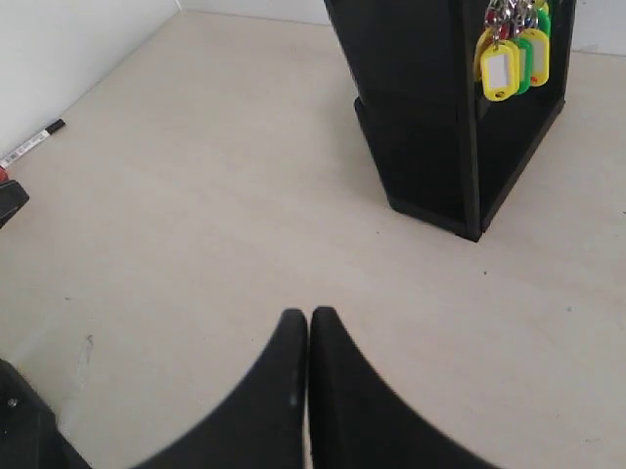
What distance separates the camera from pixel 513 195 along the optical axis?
520mm

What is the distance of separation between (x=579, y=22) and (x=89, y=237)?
2.315 feet

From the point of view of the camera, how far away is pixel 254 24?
0.942 meters

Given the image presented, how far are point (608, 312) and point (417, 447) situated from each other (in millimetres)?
432

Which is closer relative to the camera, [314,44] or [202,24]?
[314,44]

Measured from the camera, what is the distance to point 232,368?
0.493 metres

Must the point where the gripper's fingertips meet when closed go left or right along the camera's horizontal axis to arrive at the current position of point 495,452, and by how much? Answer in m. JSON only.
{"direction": "right", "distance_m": 0.144}

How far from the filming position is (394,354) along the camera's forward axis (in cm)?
45.2

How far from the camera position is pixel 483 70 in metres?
0.353

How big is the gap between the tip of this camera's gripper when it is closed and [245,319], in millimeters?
420

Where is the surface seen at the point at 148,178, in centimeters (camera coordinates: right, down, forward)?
(-25.0, -5.5, 74.0)

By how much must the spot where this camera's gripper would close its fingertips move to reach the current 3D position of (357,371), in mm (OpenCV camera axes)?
(9, -4, -34)

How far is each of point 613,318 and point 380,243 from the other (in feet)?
0.735

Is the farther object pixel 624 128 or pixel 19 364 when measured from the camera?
pixel 19 364

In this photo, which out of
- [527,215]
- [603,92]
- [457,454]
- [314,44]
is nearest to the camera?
[457,454]

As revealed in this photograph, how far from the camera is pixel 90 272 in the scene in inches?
25.44

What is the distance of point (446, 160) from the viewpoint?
0.560 meters

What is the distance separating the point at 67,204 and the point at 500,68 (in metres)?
0.666

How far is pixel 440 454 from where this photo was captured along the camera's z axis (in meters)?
0.061

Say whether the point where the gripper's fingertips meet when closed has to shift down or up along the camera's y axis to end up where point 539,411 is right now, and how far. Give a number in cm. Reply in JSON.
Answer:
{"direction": "down", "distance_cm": 12.6}

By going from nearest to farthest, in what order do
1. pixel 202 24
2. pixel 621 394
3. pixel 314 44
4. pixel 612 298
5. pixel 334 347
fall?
pixel 334 347 < pixel 621 394 < pixel 612 298 < pixel 314 44 < pixel 202 24

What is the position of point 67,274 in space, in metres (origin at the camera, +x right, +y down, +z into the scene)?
(-0.331, 0.082, 0.659)

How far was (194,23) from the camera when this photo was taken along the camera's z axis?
40.57 inches

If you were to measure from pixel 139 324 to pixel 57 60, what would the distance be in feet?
2.019

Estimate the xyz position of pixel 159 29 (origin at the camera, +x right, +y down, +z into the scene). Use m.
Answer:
(-0.331, -0.403, 1.062)

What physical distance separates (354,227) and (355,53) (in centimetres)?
20.2

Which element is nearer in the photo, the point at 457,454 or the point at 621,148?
the point at 457,454
